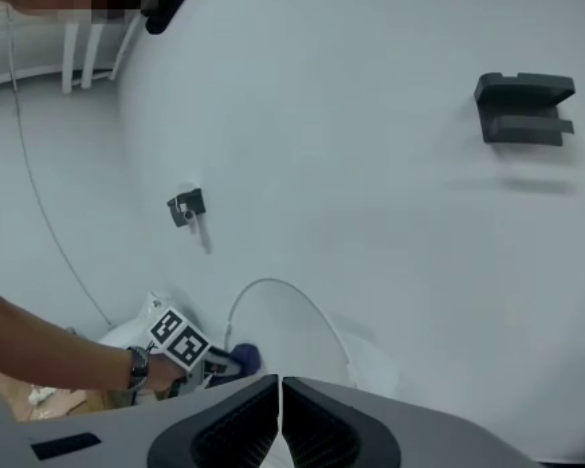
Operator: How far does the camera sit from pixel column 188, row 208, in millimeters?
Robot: Approx. 842 mm.
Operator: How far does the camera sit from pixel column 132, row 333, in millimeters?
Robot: Approx. 933 mm.
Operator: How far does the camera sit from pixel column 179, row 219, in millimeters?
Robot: Approx. 864 mm.
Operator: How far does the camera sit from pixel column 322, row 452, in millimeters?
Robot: Approx. 54 mm.
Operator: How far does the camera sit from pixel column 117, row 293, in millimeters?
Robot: Approx. 1280 mm.
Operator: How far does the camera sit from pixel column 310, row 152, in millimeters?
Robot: Approx. 527 mm.
